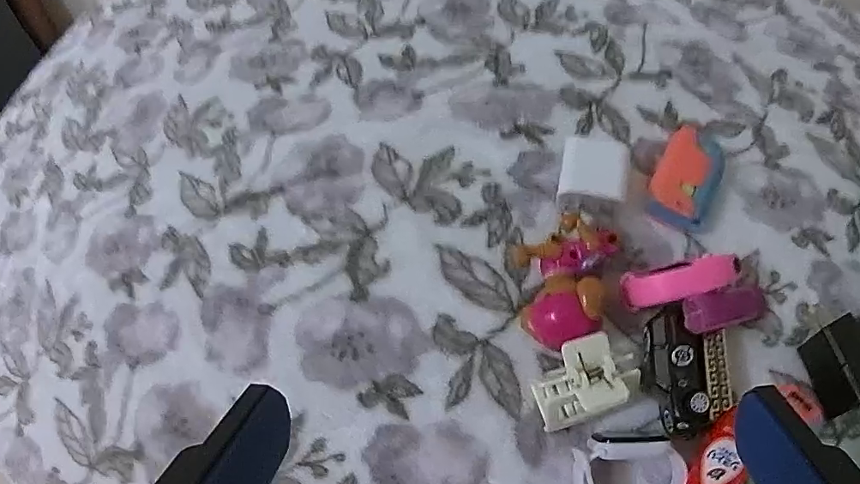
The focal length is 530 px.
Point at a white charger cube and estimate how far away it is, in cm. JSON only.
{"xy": [595, 170], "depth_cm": 31.7}
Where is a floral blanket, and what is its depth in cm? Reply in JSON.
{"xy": [280, 166], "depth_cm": 34.8}
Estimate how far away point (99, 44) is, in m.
0.441
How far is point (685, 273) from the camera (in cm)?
26.1
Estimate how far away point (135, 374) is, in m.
0.272
